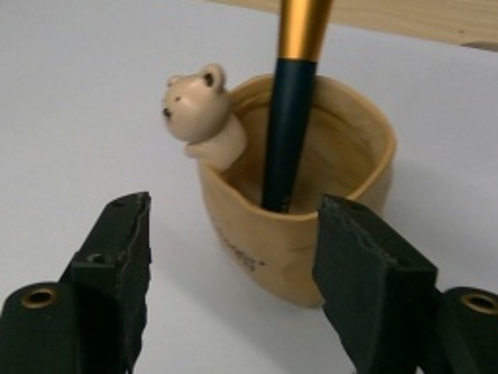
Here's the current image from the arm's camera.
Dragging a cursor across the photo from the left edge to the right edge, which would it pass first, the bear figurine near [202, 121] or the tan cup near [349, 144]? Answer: The bear figurine
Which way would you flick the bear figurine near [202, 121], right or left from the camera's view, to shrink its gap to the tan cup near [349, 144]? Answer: Right
